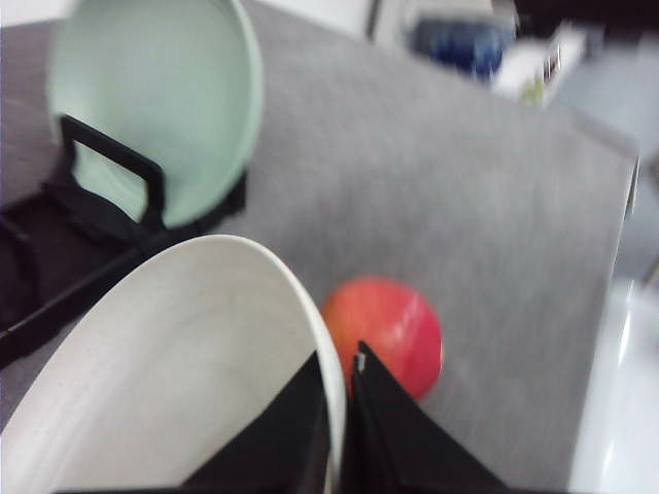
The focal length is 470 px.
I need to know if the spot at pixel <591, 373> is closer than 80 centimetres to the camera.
Yep

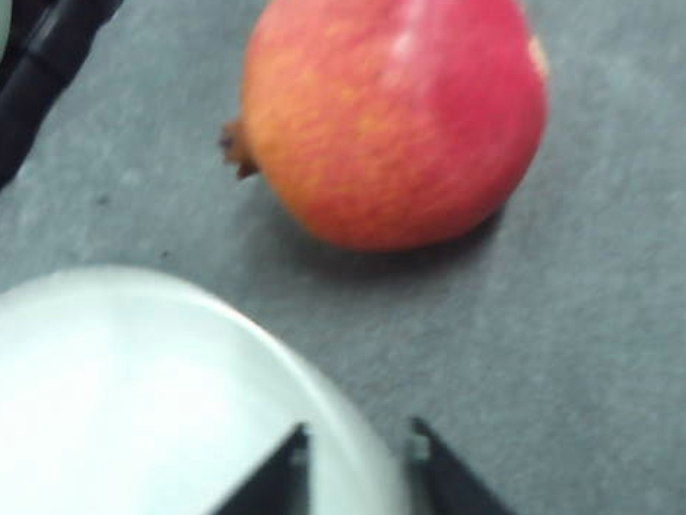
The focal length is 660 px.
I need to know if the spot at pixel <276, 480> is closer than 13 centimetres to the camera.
Yep

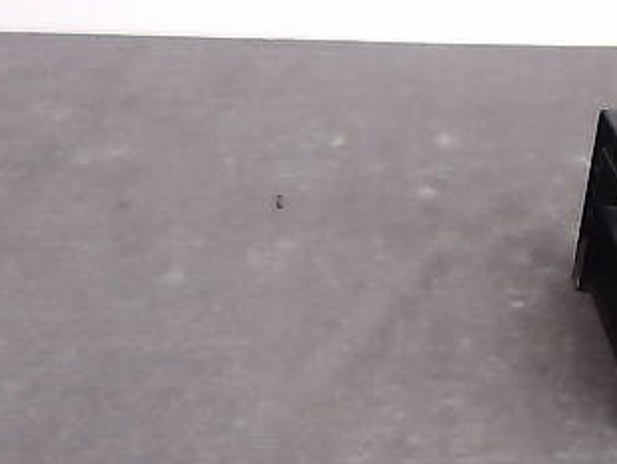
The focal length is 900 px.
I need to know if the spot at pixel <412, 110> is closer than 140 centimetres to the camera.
Yep

